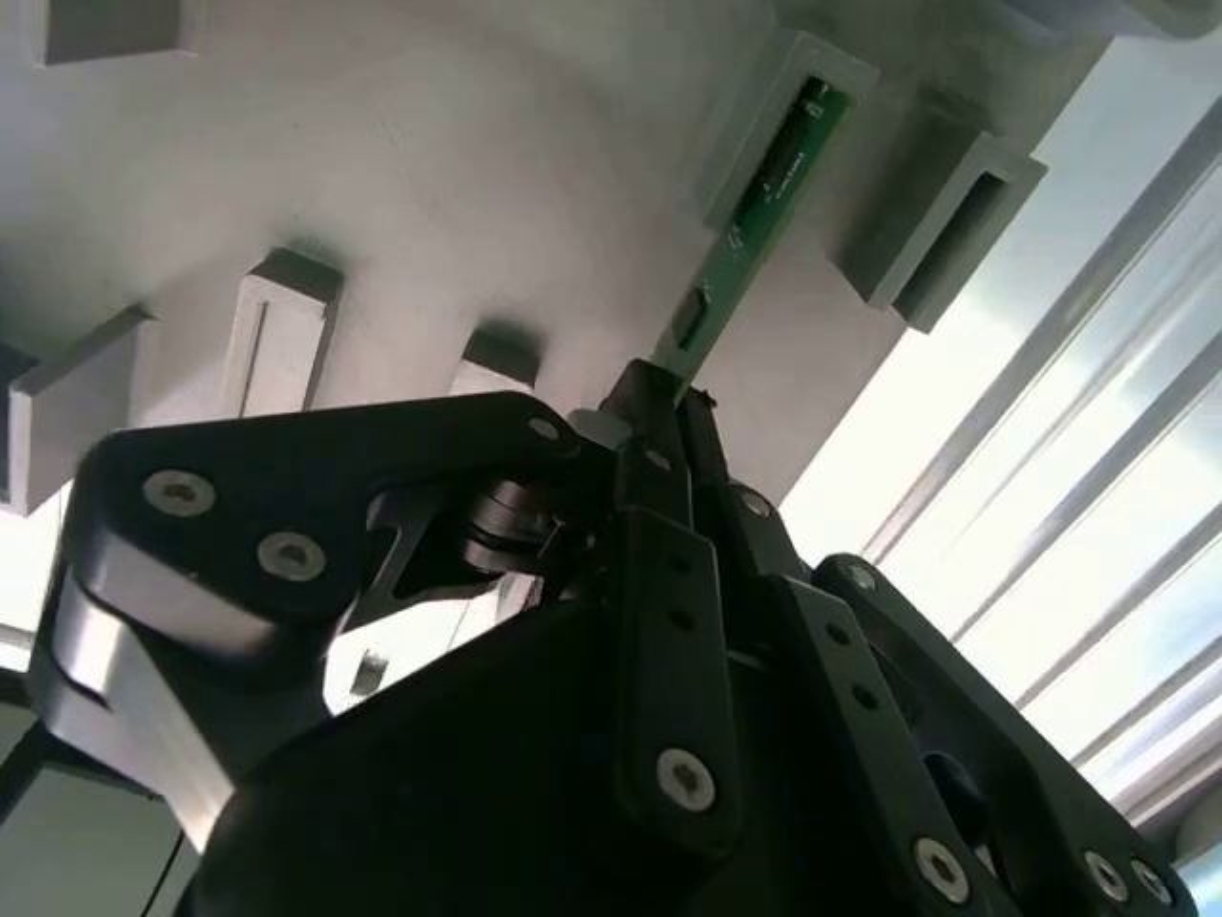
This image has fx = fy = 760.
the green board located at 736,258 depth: 0.15m.
